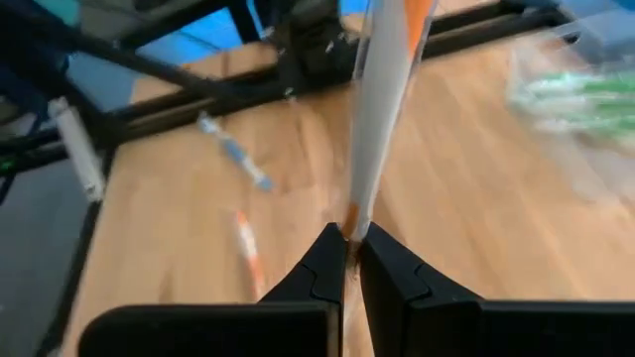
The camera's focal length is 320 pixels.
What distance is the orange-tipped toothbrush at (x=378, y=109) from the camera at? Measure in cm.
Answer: 7.0 centimeters
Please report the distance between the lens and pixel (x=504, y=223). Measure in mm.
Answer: 343 millimeters
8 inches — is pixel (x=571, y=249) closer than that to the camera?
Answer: no
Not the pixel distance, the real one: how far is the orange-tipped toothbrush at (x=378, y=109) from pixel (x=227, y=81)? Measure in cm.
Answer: 53.8 centimeters
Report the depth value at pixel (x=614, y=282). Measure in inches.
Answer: 11.5 inches
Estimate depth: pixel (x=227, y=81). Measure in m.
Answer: 0.554 meters
